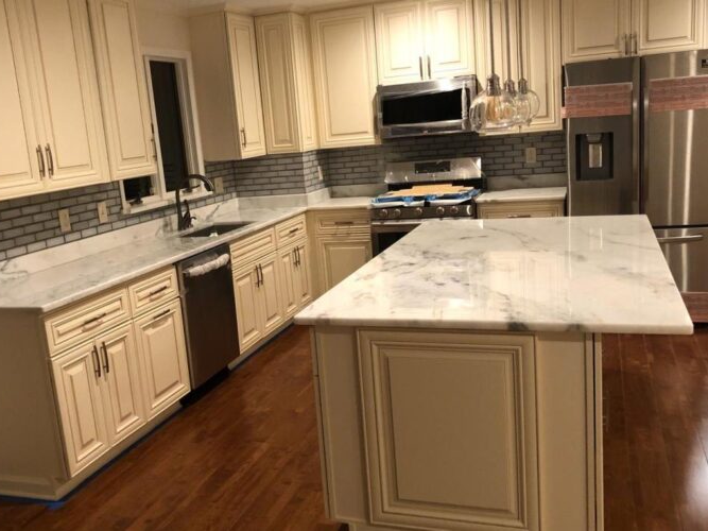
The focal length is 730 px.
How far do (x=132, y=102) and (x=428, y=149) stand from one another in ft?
8.32

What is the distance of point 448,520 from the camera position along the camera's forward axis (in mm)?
2319

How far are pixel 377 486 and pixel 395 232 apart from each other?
2.97 m

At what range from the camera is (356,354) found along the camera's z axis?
7.62 ft

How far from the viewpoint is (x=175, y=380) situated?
12.2ft

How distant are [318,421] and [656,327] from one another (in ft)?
3.61

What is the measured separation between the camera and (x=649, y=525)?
256cm

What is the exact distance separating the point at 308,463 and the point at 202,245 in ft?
4.65

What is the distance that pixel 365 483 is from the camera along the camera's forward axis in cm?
240

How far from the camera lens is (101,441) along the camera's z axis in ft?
10.3

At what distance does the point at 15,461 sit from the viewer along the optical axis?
9.83 ft

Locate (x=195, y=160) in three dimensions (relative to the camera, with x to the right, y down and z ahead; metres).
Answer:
(-1.11, -0.74, 5.07)

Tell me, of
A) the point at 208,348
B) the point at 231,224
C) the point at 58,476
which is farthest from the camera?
the point at 231,224

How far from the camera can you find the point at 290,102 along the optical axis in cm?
530

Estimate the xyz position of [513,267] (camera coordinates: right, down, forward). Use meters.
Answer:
(0.58, 0.01, 2.70)

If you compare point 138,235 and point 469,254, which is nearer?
point 469,254

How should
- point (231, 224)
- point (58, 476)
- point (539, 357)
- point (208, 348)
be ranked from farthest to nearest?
point (231, 224) > point (208, 348) > point (58, 476) > point (539, 357)

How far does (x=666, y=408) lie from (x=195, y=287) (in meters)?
2.41

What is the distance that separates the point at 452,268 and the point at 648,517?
3.63 ft

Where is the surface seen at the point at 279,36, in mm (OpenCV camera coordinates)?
(-539, -1655, 5233)

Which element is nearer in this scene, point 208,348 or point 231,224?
point 208,348

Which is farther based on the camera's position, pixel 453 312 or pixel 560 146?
pixel 560 146

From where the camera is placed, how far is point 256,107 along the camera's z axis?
528 cm
